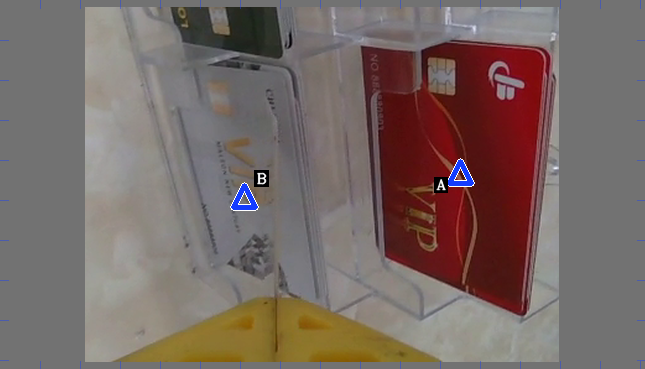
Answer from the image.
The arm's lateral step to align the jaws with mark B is 1 centimetre to the left.
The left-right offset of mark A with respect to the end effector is 6 centimetres to the right.
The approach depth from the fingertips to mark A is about 6 centimetres.
